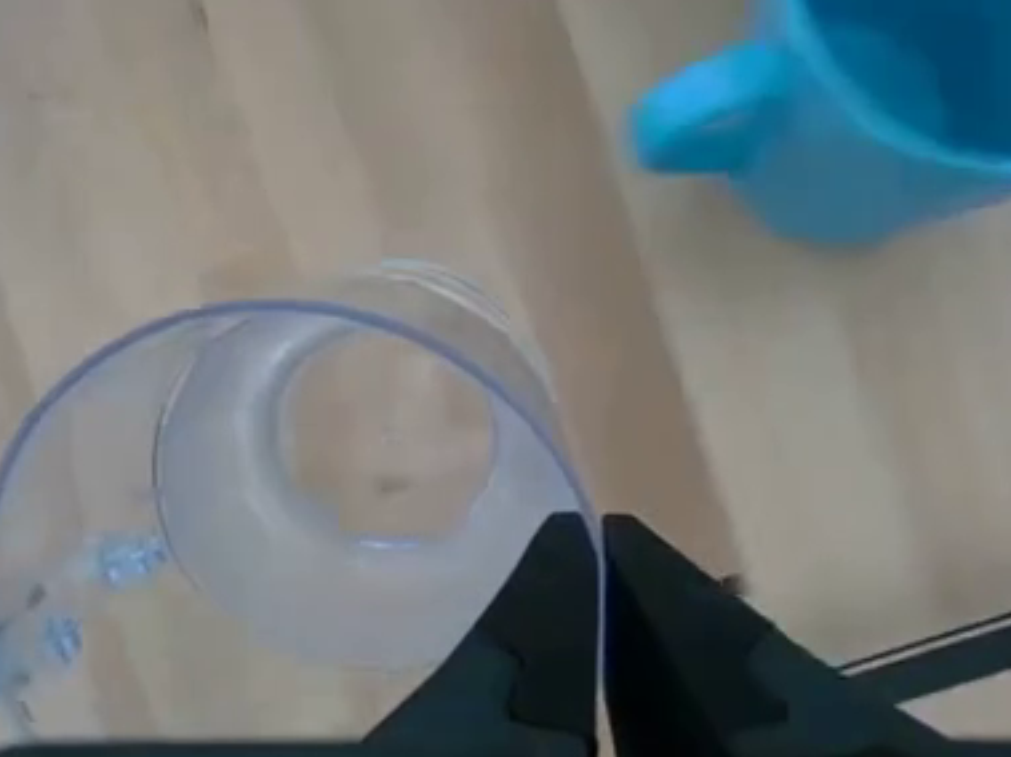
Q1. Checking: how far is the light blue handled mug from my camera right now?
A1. 0.248 meters

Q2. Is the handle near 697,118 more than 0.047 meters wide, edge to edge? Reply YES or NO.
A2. NO

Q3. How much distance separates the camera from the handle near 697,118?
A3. 0.190 meters

